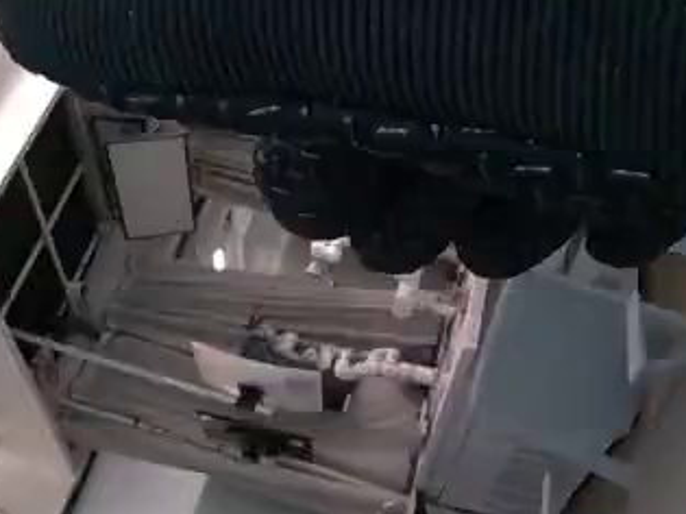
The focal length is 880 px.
**Question:** What's the depth of pixel (x=595, y=103) in this frame?
**Answer:** ~7.4 centimetres

**Question:** If I'm looking through this camera, how far away is pixel (x=610, y=181)?
**Answer:** ~7.6 centimetres

**Question:** Let me know the depth of pixel (x=144, y=29).
**Answer:** ~8.7 centimetres

**Question:** Range to pixel (x=486, y=90)?
**Answer:** ~7.7 centimetres

**Question:** Say the depth of pixel (x=532, y=125).
**Answer:** ~7.7 centimetres

**Question:** Camera distance of pixel (x=271, y=123)?
**Answer:** ~8.9 centimetres

